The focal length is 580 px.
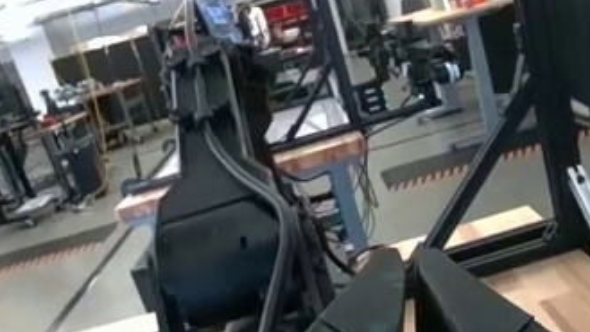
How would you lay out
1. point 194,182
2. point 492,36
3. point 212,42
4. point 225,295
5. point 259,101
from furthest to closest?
point 492,36
point 259,101
point 212,42
point 194,182
point 225,295

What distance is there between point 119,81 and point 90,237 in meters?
1.521

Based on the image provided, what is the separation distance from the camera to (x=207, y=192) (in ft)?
1.015

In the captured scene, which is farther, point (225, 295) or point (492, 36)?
point (492, 36)

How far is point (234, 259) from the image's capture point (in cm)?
28.3

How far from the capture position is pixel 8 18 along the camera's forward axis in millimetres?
5201

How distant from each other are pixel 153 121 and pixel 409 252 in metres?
5.078

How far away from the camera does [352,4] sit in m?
5.064

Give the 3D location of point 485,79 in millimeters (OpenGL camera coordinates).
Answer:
(1313, 595, -3905)

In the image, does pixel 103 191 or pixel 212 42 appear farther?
pixel 103 191

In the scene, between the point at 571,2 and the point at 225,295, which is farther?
the point at 571,2

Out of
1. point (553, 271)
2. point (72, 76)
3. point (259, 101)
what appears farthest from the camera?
point (72, 76)

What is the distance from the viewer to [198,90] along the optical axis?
383 millimetres

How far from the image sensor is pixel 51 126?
541.0cm

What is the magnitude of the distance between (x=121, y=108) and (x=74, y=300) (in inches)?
97.43

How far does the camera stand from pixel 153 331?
2.824 ft

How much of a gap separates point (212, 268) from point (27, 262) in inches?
188.77

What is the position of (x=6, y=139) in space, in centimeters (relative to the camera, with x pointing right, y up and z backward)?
(-252.4, 23.5, -540.6)

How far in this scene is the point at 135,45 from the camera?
5.452 meters

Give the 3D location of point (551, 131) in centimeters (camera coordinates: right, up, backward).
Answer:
(31.3, 4.2, -68.0)

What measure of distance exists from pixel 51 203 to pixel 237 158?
18.867ft

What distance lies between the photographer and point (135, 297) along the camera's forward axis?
3379 mm

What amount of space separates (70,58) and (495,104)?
375.3 centimetres
